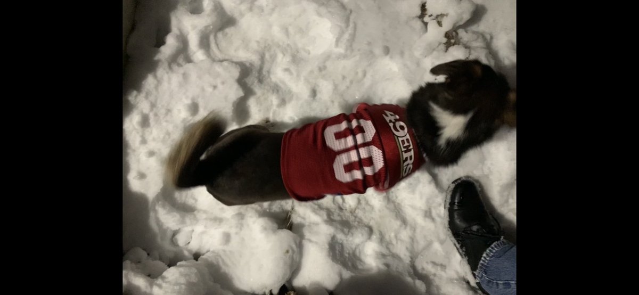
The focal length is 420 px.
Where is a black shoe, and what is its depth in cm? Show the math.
Pixel: (470, 221)
Endpoints: (461, 177), (474, 275)
Size in the image = √((474 - 461)² + (275 - 177)²) = 99 px
True size ≈ 24.1 cm
Distance from the camera = focal length × true size / size in the image = 420 × 24.1 / 99 = 102.2 cm
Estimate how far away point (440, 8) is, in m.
0.996
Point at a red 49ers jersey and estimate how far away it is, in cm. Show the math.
Pixel: (349, 153)
Endpoints: (281, 170), (415, 138)
Size in the image = √((415 - 281)² + (170 - 138)²) = 138 px
True size ≈ 27.4 cm
Distance from the camera = focal length × true size / size in the image = 420 × 27.4 / 138 = 83.4 cm
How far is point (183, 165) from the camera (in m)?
0.833
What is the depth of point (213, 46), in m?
0.988
